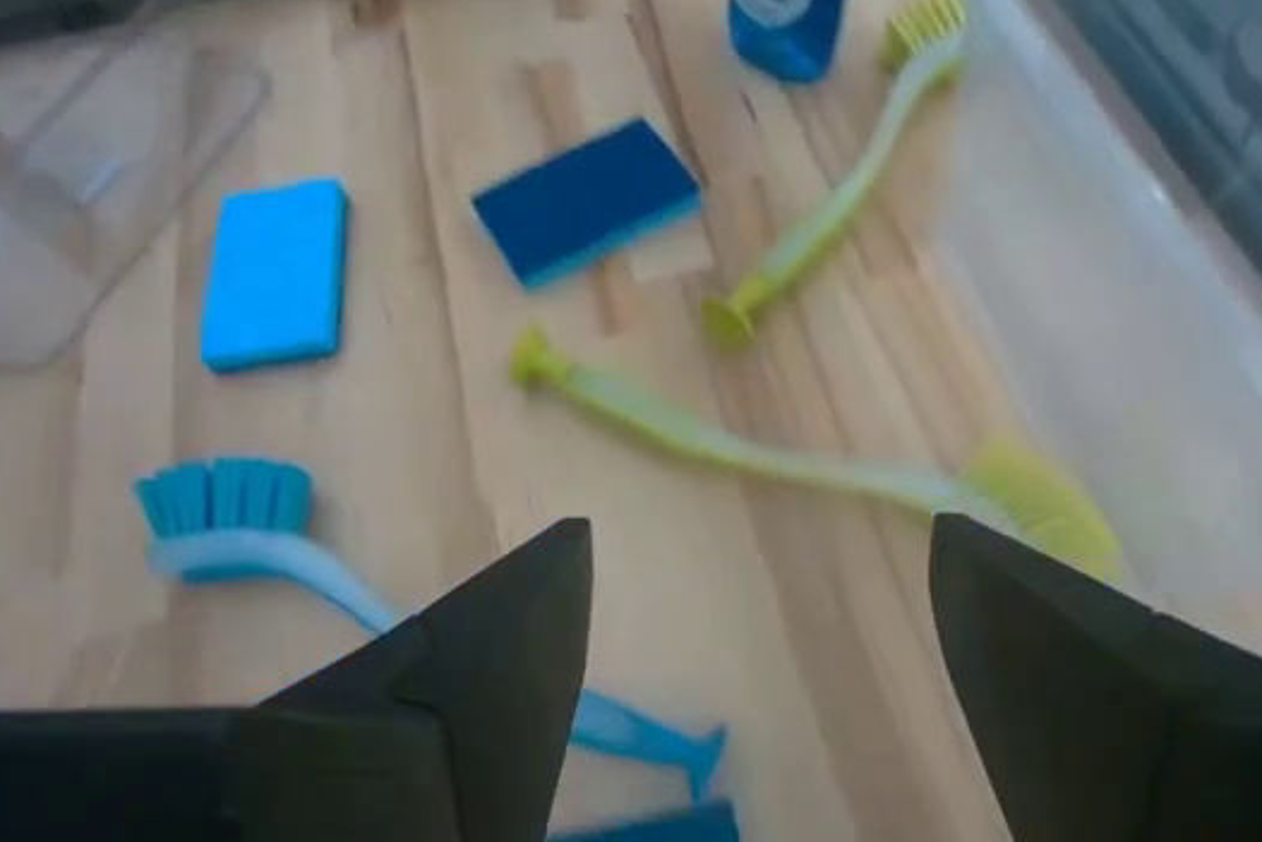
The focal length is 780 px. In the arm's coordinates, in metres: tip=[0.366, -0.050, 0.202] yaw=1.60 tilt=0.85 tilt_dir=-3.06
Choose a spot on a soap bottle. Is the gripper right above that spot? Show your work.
Soap bottle: pixel (804, 29)
Where the gripper would land: (758, 725)
Offset right in the image ≈ 0.039 m
Offset up in the image ≈ 0.349 m
Image right, in the arm's axes = (cos(yaw), sin(yaw)) = (cos(1.60), sin(1.60)) = (-0.029, 1.000)
Image up, in the arm's axes = (-sin(yaw), cos(yaw)) = (-1.000, -0.029)
Move = offset right × image right + offset up × image up = 0.039 × (-0.029, 1.000) + 0.349 × (-1.000, -0.029) = (-0.350, 0.029) m
New position = tip + move = (0.366, -0.050) + (-0.350, 0.029) = (0.016, -0.021) m
Distance to move = √((-0.350)² + 0.029²) = 0.351 m
Lined up (within 0.02 m)? 0.351 ≥ 0.02, so no
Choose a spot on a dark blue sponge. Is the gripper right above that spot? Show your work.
Dark blue sponge: pixel (613, 190)
Where the gripper would land: (758, 725)
Offset right in the image ≈ -0.065 m
Offset up in the image ≈ 0.259 m
Image right, in the arm's axes = (cos(yaw), sin(yaw)) = (cos(1.60), sin(1.60)) = (-0.029, 1.000)
Image up, in the arm's axes = (-sin(yaw), cos(yaw)) = (-1.000, -0.029)
Move = offset right × image right + offset up × image up = -0.065 × (-0.029, 1.000) + 0.259 × (-1.000, -0.029) = (-0.257, -0.073) m
New position = tip + move = (0.366, -0.050) + (-0.257, -0.073) = (0.109, -0.123) m
Distance to move = √((-0.257)² + (-0.073)²) = 0.267 m
Lined up (within 0.02 m)? 0.267 ≥ 0.02, so no
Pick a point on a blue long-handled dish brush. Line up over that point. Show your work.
Blue long-handled dish brush: pixel (229, 504)
Where the gripper would land: (758, 725)
Offset right in the image ≈ -0.213 m
Offset up in the image ≈ 0.081 m
Image right, in the arm's axes = (cos(yaw), sin(yaw)) = (cos(1.60), sin(1.60)) = (-0.029, 1.000)
Image up, in the arm's axes = (-sin(yaw), cos(yaw)) = (-1.000, -0.029)
Move = offset right × image right + offset up × image up = -0.213 × (-0.029, 1.000) + 0.081 × (-1.000, -0.029) = (-0.075, -0.215) m
New position = tip + move = (0.366, -0.050) + (-0.075, -0.215) = (0.291, -0.265) m
Distance to move = √((-0.075)² + (-0.215)²) = 0.228 m
Already lined up (within 0.02 m)? 0.228 ≥ 0.02, so no
